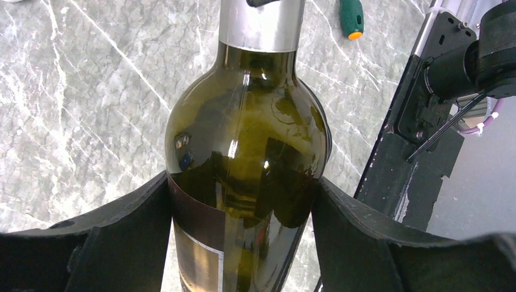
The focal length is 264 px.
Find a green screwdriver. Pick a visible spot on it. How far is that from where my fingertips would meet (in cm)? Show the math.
Where the fingertips would meet: pixel (246, 178), depth: about 14.9 cm
Green screwdriver: pixel (351, 17), depth: about 32.2 cm
Forward = object depth - fingertip depth = 32.2 - 14.9 = 17.3 cm
Right of the fingertips: about 12.3 cm
Down from the fingertips: about -17.9 cm
Distance = sqrt(forward^2 + right^2 + down^2) = sqrt(17.3^2 + 12.3^2 + (-17.9)^2) = 27.8 cm
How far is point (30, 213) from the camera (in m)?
0.252
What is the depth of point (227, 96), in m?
0.091
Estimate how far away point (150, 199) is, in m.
0.101
